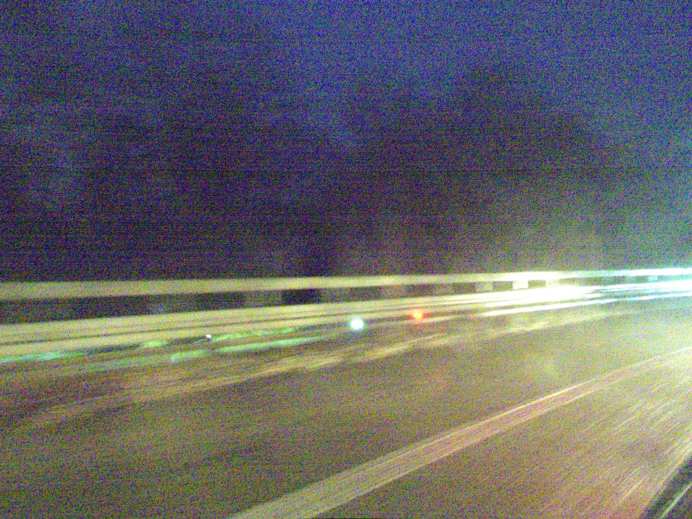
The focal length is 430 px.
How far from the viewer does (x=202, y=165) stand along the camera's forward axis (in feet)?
64.0

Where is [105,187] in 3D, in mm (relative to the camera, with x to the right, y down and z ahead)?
(-6373, -1830, 11394)

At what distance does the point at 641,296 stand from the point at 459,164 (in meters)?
7.84

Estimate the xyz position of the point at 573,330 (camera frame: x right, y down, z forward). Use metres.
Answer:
(4.49, 1.34, 8.48)

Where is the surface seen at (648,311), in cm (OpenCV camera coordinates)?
(793, 132, 1124)

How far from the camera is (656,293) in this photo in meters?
13.0

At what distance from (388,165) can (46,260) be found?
4674 cm

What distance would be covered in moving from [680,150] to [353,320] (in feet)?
140

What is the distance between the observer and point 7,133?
1263 cm

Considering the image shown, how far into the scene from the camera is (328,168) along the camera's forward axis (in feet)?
59.0

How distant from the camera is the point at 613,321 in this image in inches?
381

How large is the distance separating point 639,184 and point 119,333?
4736cm

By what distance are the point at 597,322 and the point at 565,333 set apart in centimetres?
173

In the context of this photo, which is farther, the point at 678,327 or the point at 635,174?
the point at 635,174

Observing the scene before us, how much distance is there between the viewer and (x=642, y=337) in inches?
307

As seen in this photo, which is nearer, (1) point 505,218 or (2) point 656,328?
(2) point 656,328

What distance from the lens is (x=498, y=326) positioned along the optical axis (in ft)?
27.5

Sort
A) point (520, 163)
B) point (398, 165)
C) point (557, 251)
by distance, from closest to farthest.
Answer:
point (557, 251), point (520, 163), point (398, 165)

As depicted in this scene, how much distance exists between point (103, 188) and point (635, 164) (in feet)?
160

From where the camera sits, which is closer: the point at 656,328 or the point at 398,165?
the point at 656,328

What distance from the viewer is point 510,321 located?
350 inches

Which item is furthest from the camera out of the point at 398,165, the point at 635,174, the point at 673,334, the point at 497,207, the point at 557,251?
the point at 635,174

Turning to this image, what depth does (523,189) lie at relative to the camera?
1744 centimetres
